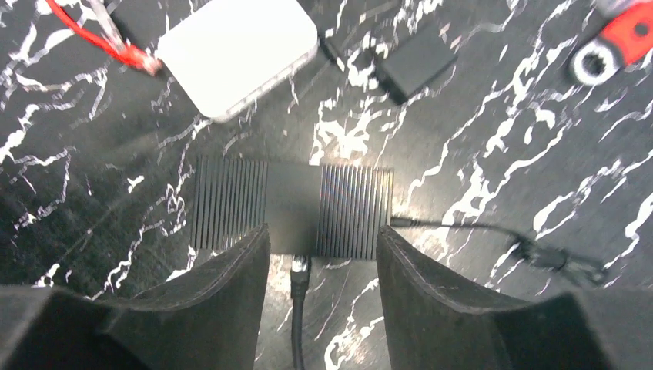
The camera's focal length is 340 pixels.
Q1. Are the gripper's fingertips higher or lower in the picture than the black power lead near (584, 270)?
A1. higher

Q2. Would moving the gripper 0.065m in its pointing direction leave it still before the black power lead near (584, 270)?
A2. no

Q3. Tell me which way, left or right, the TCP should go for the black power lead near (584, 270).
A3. right

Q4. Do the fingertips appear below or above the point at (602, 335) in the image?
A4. above

